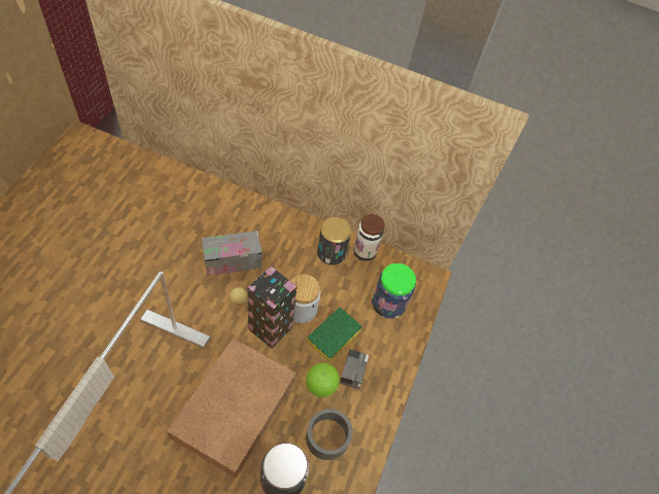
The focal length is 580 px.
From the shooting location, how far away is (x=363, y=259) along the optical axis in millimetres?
1460

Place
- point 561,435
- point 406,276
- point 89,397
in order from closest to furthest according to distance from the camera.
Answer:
point 89,397 < point 406,276 < point 561,435

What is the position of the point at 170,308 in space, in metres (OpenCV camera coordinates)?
(-0.330, 0.127, 1.222)

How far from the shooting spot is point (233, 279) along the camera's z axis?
140.4 cm

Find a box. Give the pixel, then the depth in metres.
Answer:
(232, 252), 1.359 metres

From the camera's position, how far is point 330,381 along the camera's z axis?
1.222 metres

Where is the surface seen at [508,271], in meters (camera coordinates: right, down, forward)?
(0.740, 0.100, 2.390)

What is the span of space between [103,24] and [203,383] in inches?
38.92

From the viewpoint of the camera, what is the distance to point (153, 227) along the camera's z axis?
146.1cm

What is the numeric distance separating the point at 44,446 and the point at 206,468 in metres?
0.338

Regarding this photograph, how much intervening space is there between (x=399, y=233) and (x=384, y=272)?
444 mm

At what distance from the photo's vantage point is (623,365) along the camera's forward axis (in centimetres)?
220.4

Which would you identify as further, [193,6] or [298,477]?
[193,6]

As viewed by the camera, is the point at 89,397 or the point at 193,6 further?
the point at 193,6

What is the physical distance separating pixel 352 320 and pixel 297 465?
0.375 meters

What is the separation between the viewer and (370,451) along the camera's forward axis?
1.213m

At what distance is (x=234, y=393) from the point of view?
1198 mm

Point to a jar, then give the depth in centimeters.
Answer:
[393,290], 128.4 centimeters

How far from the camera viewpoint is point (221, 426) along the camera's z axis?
1.159m
